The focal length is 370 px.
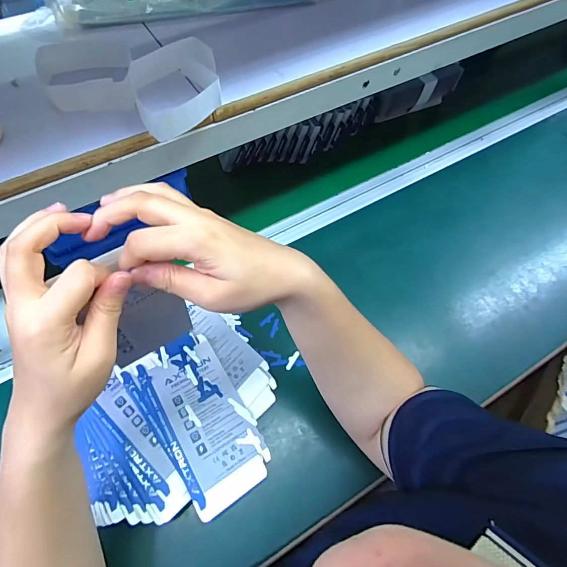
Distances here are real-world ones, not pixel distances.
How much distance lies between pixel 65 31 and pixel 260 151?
30.9 cm

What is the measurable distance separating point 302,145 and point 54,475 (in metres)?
0.524

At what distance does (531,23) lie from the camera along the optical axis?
55.4 centimetres

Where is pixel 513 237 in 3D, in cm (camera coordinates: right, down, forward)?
(33.9, -7.2, 58.2)

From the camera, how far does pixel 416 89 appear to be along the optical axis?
64.1 cm

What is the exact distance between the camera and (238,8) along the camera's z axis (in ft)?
1.432

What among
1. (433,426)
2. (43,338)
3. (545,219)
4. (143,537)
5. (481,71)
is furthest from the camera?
(481,71)

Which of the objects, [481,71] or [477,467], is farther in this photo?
[481,71]

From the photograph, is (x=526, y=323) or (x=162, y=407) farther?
(x=526, y=323)

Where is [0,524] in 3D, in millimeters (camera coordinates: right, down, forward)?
(-196, 164, 262)

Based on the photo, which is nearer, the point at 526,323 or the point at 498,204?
the point at 526,323

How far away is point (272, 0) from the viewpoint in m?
0.443

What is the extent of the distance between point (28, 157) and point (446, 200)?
22.47 inches

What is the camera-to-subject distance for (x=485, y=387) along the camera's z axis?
0.476 metres

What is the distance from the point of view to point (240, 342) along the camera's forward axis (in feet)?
1.535

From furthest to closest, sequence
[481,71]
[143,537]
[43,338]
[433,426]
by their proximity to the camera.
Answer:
[481,71], [143,537], [433,426], [43,338]

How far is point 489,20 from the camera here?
1.474 feet

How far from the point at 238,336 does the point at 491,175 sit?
1.578 ft

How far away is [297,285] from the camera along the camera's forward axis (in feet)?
0.888

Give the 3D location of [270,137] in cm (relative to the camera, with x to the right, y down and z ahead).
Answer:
(-2.3, -23.7, 58.0)

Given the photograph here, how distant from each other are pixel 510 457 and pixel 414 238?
368mm

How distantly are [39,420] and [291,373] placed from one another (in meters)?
0.283

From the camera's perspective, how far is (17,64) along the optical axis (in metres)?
0.364
